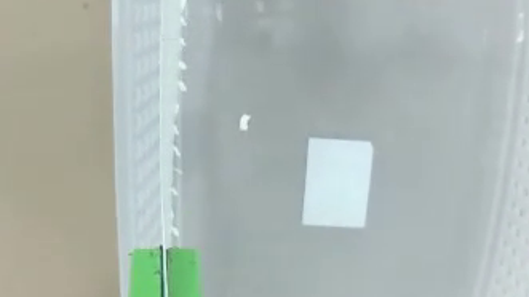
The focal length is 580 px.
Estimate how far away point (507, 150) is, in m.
0.294
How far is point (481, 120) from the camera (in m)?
0.292
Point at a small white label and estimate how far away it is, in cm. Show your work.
Position in the image: (338, 182)
Edge pixels: (306, 181), (370, 186)
Size in pixels = √((370 − 306)² + (186 − 181)²) = 64 px
True size ≈ 3.5 cm
Distance from the camera = focal length × true size / size in pixels = 580 × 3.5 / 64 = 31.7 cm
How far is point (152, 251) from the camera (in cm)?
14.4
